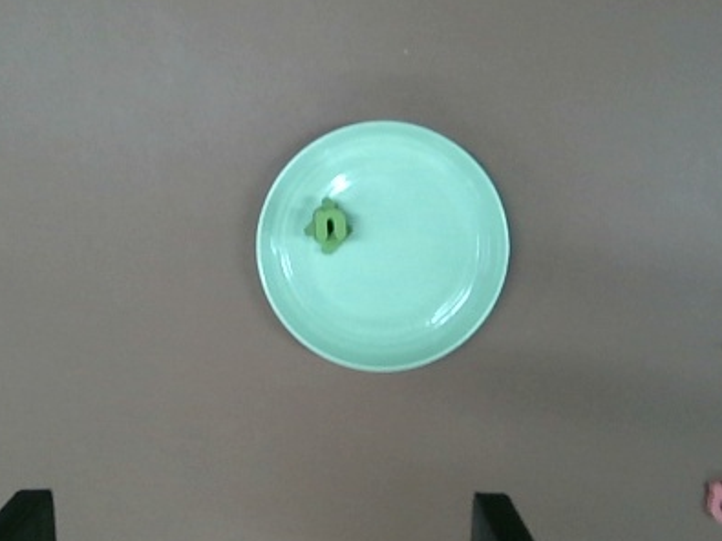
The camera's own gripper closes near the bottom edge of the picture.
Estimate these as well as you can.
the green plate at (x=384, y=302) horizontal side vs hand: right
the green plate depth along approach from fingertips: 0.428 metres
